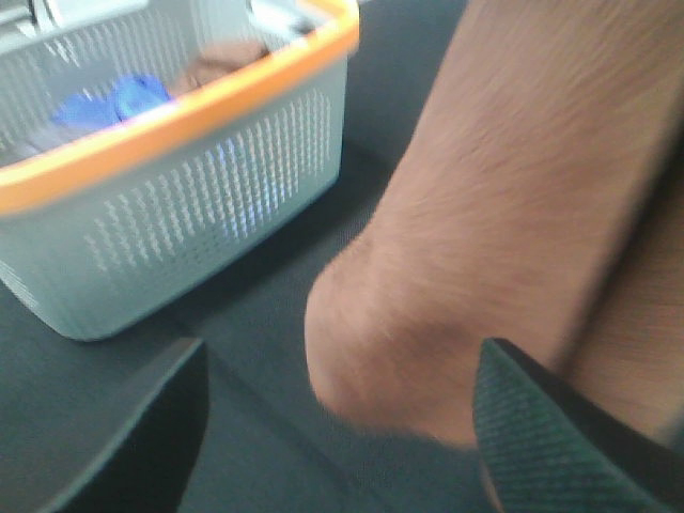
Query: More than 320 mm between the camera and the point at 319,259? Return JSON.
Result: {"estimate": true}
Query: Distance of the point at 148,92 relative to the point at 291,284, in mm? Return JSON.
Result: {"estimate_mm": 260}
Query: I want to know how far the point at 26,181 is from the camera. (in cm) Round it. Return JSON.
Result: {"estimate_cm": 31}
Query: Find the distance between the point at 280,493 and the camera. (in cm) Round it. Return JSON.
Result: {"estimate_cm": 37}
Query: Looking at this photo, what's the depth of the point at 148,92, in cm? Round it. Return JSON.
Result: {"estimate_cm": 57}
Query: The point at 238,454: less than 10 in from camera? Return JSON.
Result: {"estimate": false}
